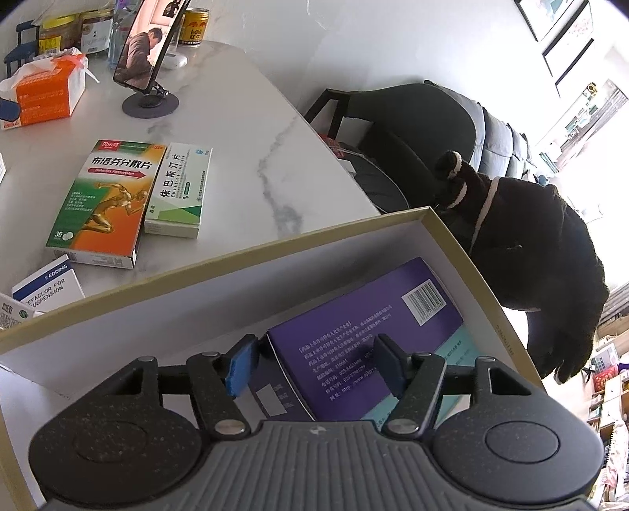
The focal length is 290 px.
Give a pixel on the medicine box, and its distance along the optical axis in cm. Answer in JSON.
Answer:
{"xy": [106, 197], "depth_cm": 20.6}

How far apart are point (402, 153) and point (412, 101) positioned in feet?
0.672

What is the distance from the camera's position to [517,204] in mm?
632

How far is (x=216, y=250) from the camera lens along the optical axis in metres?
0.254

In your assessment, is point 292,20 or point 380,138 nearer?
point 292,20

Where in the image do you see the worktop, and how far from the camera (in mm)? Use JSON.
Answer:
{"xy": [252, 118], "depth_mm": 389}

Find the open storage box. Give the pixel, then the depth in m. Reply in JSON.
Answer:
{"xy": [275, 244], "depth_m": 0.135}

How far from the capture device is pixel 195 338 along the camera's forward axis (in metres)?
0.183

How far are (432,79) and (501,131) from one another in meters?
0.809

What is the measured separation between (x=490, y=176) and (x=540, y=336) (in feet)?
4.237

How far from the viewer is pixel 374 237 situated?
202 millimetres

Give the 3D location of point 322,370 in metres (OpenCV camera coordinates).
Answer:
(0.002, 0.050, 0.145)

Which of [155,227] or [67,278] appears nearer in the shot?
[67,278]

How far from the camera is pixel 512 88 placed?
1.303 metres

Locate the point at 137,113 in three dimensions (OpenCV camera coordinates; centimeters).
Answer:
(-24.4, -21.7, 30.1)

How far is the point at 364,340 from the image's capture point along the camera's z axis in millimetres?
165

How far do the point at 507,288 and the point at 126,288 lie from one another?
0.829 metres

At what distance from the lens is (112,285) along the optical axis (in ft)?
0.639

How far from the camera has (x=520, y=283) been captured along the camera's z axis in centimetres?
64.5

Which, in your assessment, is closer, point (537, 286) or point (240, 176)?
point (240, 176)
